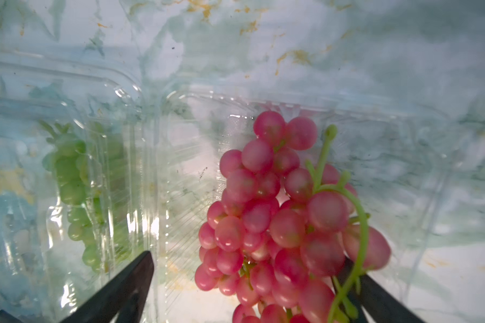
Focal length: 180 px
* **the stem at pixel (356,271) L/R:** right
